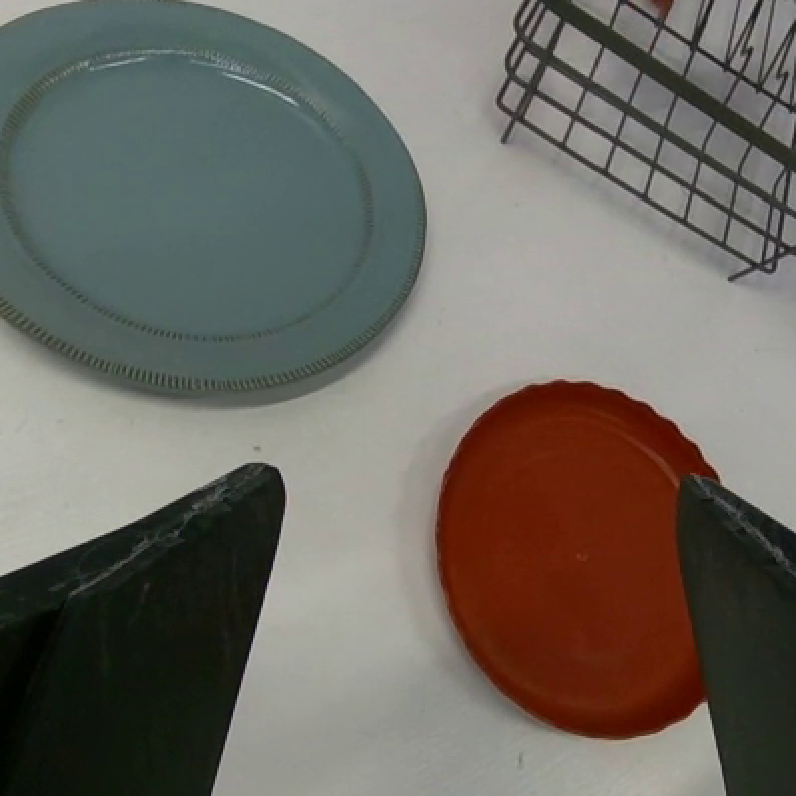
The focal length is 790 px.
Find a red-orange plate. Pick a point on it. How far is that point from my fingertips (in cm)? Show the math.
Where the fingertips would meet: at (473, 490), depth ≈ 14.9 cm
Red-orange plate: at (560, 484), depth ≈ 40.0 cm
Forward = object depth − fingertip depth = 40.0 − 14.9 = 25.1 cm
Right of the fingertips ≈ 3.4 cm
Down from the fingertips ≈ 2.5 cm
Total distance = √(forward² + right² + down²) = √(25.1² + 3.4² + 2.5²) = 25.5 cm
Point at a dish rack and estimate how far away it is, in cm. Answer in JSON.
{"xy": [778, 115], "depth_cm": 62.3}
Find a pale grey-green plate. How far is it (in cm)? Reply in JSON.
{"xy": [165, 189], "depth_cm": 36.9}
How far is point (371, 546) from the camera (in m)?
0.35
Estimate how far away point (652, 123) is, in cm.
47.8
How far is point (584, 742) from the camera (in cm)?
35.6
